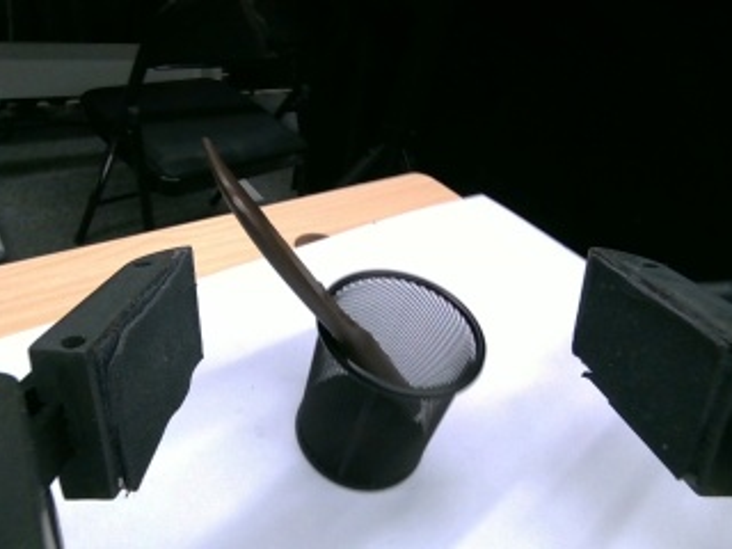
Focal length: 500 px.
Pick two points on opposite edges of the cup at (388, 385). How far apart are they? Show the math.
Actual size ≈ 12.6 cm
Edges: (359, 487), (420, 278)
Apparent size = √((420 − 359)² + (487 − 278)²) = 218 px
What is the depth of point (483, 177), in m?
1.36
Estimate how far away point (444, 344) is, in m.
0.29
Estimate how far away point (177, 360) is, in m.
0.09
